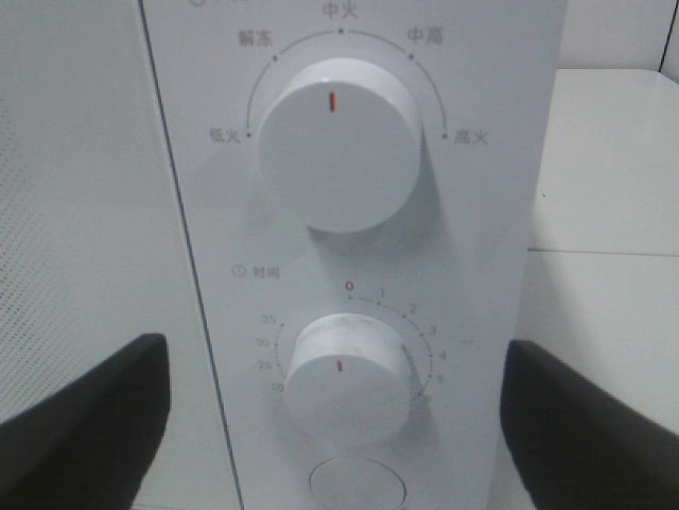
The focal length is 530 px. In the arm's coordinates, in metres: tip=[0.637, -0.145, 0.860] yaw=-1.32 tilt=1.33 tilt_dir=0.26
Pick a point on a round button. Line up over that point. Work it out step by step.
Round button: at (357, 483)
Going straight down, the gripper lands: below the image
Offset right in the image ≈ 0.005 m
Offset up in the image ≈ 0.025 m
Image right, in the arm's axes = (cos(yaw), sin(yaw)) = (cos(-1.32), sin(-1.32)) = (0.248, -0.969)
Image up, in the arm's axes = (-sin(yaw), cos(yaw)) = (0.969, 0.248)
Move = offset right × image right + offset up × image up = 0.005 × (0.248, -0.969) + 0.025 × (0.969, 0.248) = (0.025, 0.001) m
Target = tip + move = (0.637, -0.145) + (0.025, 0.001) = (0.662, -0.144) m
Length of the move = √(0.025² + 0.001²) = 0.025 m
Already lined up (within 0.02 m)? 0.025 ≥ 0.02, so no
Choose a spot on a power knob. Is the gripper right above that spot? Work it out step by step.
Power knob: at (336, 142)
Going straight down, the gripper lands: below the image
Offset right in the image ≈ -0.001 m
Offset up in the image ≈ 0.022 m
Image right, in the arm's axes = (cos(yaw), sin(yaw)) = (cos(-1.32), sin(-1.32)) = (0.248, -0.969)
Image up, in the arm's axes = (-sin(yaw), cos(yaw)) = (0.969, 0.248)
Move = offset right × image right + offset up × image up = -0.001 × (0.248, -0.969) + 0.022 × (0.969, 0.248) = (0.021, 0.006) m
Target = tip + move = (0.637, -0.145) + (0.021, 0.006) = (0.658, -0.139) m
Length of the move = √(0.021² + 0.006²) = 0.022 m
Lined up (within 0.02 m)? 0.022 ≥ 0.02, so no
